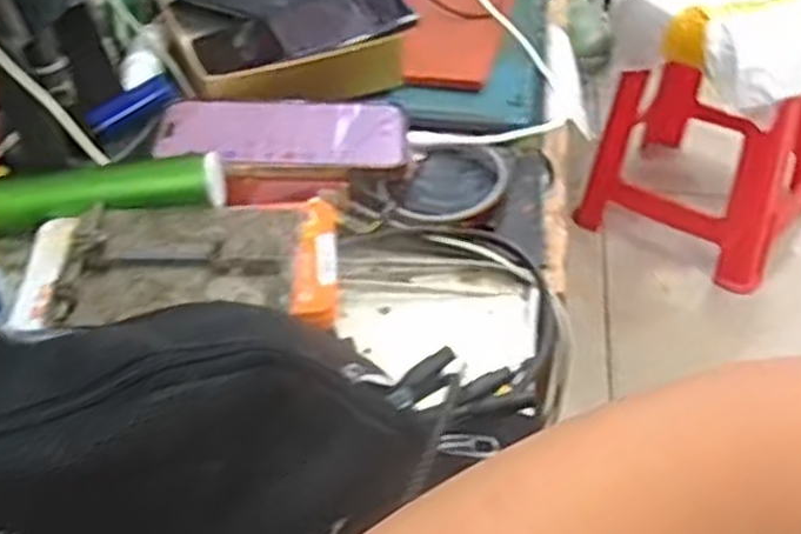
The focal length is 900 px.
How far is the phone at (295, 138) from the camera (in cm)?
58.1
